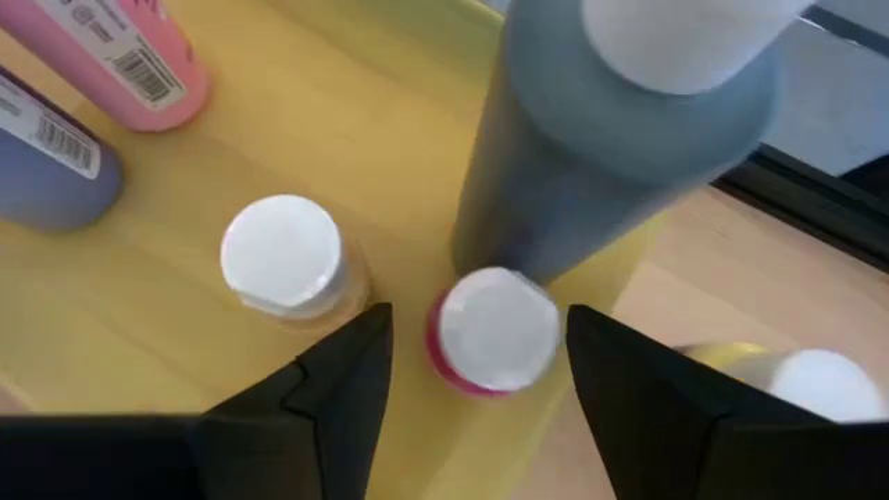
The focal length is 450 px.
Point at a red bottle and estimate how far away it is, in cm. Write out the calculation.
Position in the image: (485, 334)
Opposite edges: (441, 301), (552, 357)
Apparent size = sqrt((552 - 441)^2 + (357 - 301)^2) = 124 px
Actual size: about 2.7 cm
Distance = focal length * actual size / apparent size = 450 * 2.7 / 124 = 9.8 cm
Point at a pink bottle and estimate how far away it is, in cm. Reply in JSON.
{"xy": [132, 63], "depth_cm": 17.1}
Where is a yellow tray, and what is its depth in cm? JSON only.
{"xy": [209, 181], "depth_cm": 20.9}
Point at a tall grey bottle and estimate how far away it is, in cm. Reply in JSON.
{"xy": [597, 153], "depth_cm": 7.2}
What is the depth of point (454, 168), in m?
0.218
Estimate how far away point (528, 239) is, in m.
0.117
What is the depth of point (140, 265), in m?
0.198
